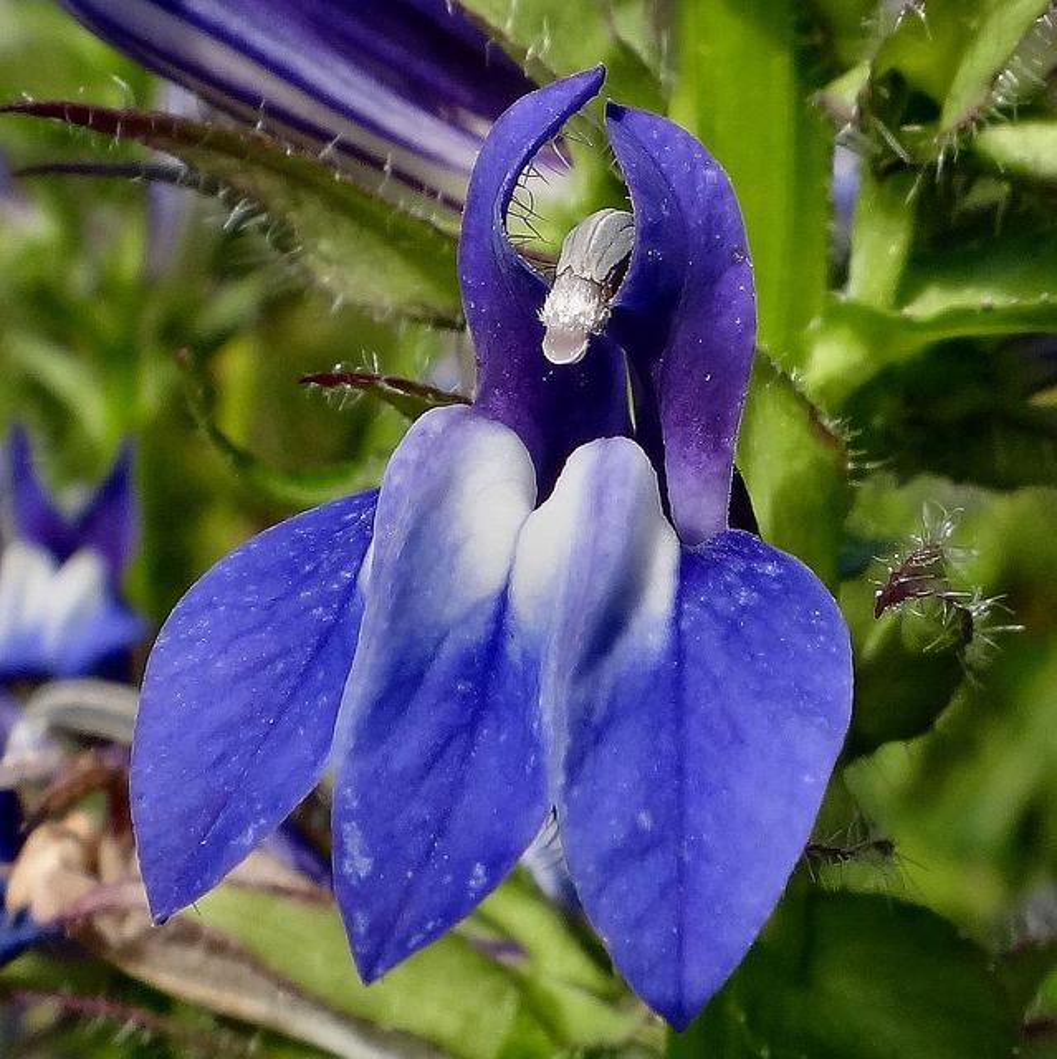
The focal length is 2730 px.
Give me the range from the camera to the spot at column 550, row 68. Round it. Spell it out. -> three inches
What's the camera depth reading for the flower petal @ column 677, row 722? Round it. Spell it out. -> three inches
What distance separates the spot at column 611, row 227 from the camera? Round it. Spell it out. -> three inches
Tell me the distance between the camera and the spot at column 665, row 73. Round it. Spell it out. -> three inches
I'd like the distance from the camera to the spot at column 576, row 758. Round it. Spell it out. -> three inches
